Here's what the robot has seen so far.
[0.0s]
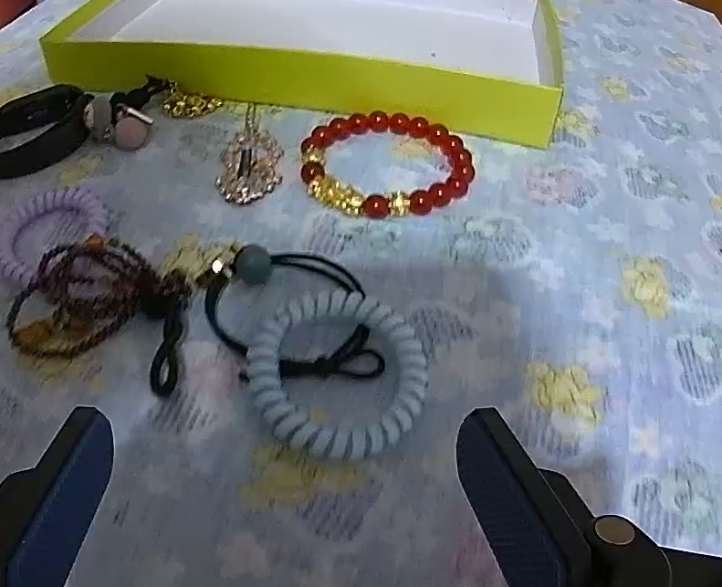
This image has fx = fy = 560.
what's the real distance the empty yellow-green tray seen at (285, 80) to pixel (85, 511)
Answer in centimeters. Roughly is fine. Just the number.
22
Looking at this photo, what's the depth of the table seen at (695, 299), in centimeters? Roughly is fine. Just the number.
19
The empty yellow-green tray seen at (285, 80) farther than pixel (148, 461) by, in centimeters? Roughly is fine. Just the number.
10
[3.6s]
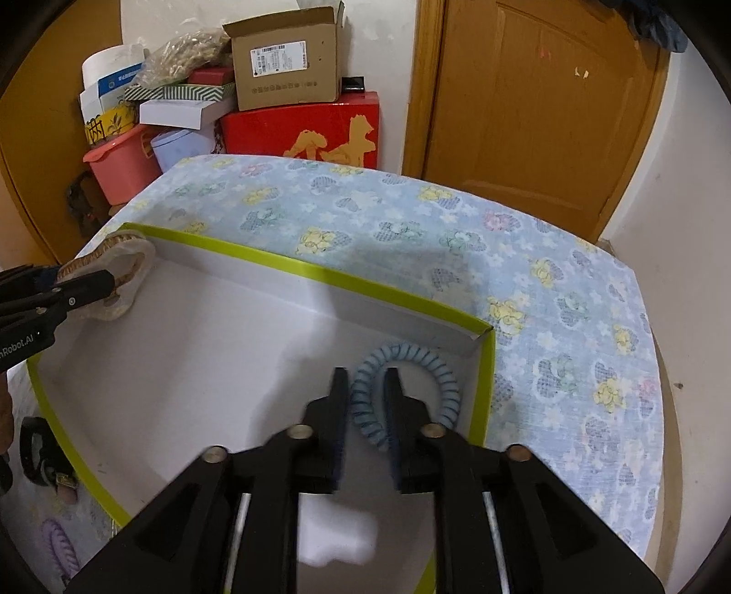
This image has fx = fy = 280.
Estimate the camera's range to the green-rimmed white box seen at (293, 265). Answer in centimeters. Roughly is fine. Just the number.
14
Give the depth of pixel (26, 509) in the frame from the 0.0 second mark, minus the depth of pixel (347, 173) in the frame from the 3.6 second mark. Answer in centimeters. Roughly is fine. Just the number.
-18
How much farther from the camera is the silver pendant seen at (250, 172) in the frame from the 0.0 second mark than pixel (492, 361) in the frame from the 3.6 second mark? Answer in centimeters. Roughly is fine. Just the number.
12
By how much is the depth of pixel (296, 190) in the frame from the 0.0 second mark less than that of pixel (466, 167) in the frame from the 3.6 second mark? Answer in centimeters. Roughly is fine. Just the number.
53
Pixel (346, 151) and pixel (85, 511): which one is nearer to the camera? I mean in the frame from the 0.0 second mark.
pixel (85, 511)
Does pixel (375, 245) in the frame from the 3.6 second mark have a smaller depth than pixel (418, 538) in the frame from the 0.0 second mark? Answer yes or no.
No
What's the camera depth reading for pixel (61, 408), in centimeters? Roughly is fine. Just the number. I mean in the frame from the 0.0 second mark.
16
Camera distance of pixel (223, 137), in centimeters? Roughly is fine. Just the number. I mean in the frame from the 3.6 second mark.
56
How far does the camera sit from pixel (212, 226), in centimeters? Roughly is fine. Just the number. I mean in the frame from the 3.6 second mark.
21
